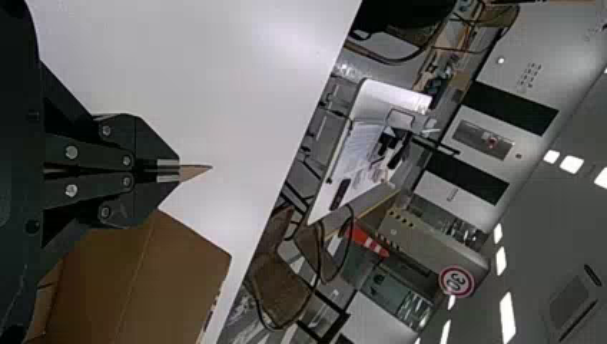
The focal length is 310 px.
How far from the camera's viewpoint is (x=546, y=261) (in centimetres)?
447.8

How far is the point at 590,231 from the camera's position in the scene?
383.5cm

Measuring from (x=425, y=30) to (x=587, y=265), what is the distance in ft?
12.631

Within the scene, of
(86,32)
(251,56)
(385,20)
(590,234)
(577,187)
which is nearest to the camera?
(86,32)

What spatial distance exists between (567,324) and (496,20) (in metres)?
3.386

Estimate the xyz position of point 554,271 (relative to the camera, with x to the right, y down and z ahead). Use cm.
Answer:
(332.5, 133.7, 406.7)

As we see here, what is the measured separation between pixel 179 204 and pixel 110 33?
0.233 m

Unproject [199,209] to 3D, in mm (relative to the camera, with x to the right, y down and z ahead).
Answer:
(-156, 59, 465)

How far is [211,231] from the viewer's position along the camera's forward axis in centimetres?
51.8

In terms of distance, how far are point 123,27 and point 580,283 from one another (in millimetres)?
4655

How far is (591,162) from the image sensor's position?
197.73 inches

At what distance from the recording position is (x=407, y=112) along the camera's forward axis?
1.396 meters

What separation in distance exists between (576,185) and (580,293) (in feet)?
8.585

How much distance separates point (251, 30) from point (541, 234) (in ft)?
21.428

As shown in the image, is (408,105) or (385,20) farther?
(408,105)

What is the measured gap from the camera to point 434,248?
764.6 centimetres

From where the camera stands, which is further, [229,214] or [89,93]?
[229,214]

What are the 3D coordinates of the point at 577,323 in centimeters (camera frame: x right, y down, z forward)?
(269.7, 150.3, 303.3)

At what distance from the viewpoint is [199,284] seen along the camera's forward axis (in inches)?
9.42

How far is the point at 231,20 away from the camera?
33.8cm

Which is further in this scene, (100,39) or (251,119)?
(251,119)

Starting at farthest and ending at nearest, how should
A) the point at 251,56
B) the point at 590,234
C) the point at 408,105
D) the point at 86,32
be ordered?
the point at 590,234 > the point at 408,105 > the point at 251,56 > the point at 86,32

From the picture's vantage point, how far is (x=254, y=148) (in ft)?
1.622
